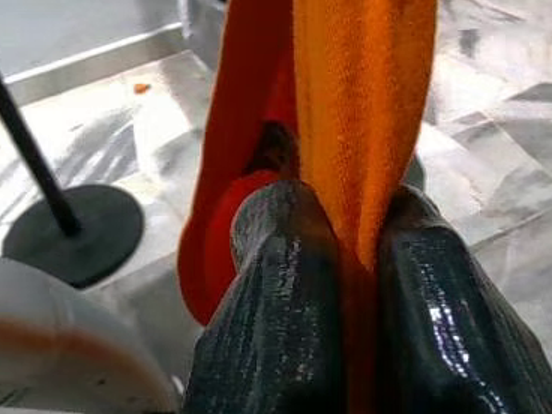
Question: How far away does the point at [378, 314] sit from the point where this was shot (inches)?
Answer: approximately 2.8 in

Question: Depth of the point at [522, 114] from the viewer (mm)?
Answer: approximately 1353 mm

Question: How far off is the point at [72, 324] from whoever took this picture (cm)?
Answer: approximately 44.6 cm

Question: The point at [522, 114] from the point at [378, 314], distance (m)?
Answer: approximately 1.412 m

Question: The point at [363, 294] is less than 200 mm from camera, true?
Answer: yes

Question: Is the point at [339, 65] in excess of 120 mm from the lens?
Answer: no

